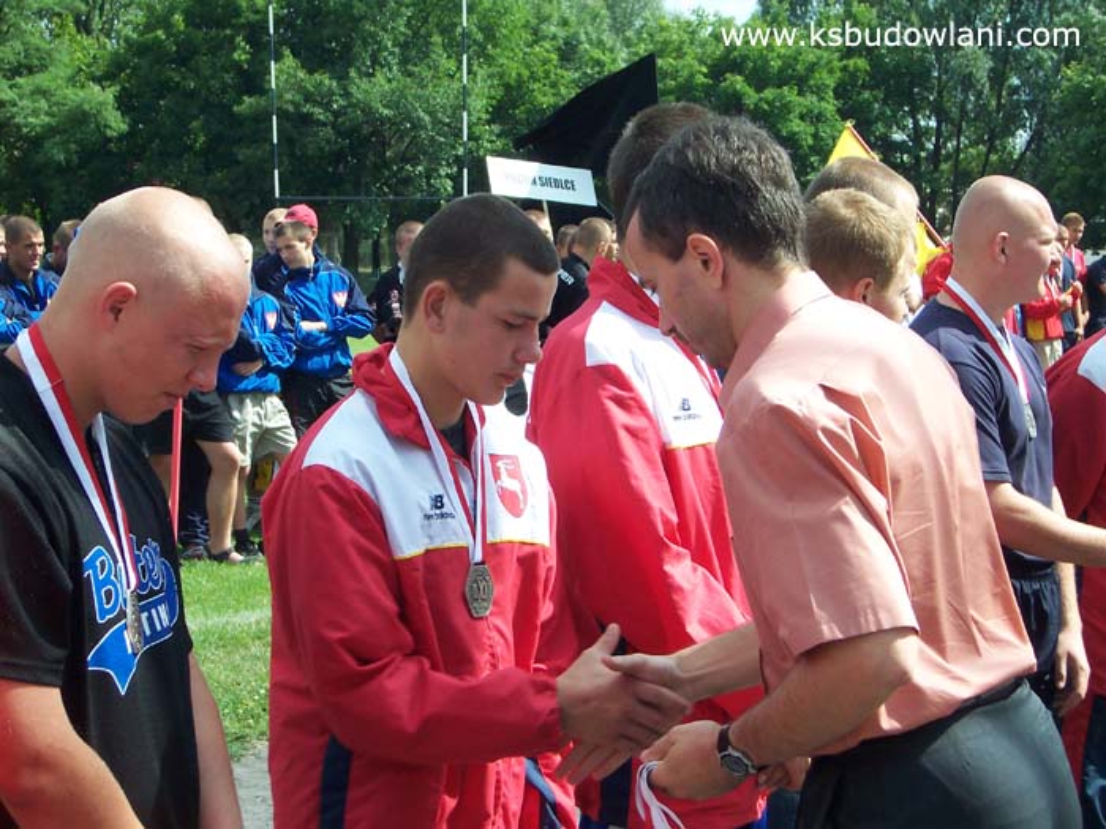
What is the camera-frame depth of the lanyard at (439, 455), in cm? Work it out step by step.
Edges: (394, 347), (482, 563)
True size across the view ≈ 28.0 cm
Apparent size = √((482 - 394)² + (563 - 347)²) = 233 px
Focal length ≈ 2840 px
Depth = focal length · true size / apparent size = 2840 · 28.0 / 233 = 341.3 cm
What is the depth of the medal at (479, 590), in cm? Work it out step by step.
Edges: (479, 562), (479, 619)
True size across the view ≈ 6.7 cm
Apparent size = 619 - 562 = 57 px
Depth = focal length · true size / apparent size = 2840 · 6.7 / 57 = 333.8 cm
